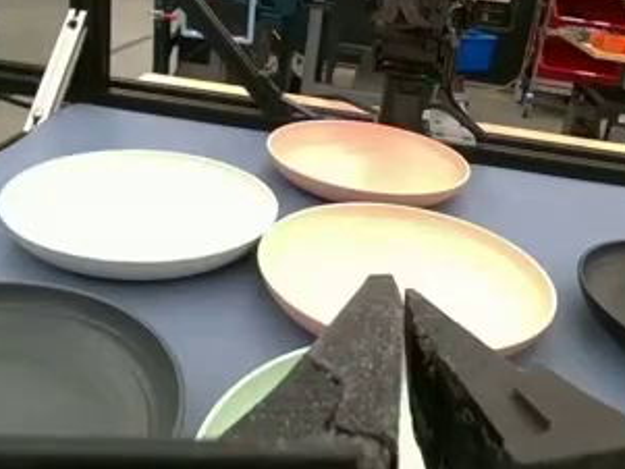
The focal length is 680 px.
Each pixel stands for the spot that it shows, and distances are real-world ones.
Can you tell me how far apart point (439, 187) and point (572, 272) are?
5.80 inches

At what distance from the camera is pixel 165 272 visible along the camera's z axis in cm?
41.8

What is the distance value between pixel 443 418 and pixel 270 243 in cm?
37.4

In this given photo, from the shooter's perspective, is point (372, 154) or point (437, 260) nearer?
point (437, 260)

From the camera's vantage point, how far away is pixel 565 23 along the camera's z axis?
141.34 inches

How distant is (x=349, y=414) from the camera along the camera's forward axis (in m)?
0.065

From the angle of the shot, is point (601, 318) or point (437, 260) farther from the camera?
point (437, 260)

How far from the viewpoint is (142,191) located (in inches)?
21.01

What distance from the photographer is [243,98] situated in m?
0.767

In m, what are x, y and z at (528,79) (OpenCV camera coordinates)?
(1.187, -0.850, 3.638)

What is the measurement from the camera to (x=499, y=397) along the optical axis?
2.69 inches

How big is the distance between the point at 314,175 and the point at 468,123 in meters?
0.269

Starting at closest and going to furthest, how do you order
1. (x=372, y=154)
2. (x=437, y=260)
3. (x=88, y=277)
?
(x=88, y=277) < (x=437, y=260) < (x=372, y=154)

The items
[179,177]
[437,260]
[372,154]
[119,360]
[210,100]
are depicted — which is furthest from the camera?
[210,100]

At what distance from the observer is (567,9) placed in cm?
365.2

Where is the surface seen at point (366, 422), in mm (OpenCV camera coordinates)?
(5, 17, 64)

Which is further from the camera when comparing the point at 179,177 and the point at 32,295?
the point at 179,177

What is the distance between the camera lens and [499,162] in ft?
2.366

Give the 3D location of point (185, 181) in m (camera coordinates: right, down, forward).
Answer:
(-0.103, -0.044, 0.554)

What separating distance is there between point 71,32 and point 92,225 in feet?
1.057

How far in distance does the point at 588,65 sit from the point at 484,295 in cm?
320.2

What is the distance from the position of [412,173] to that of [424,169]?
0.049ft

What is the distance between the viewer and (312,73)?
280.9 centimetres
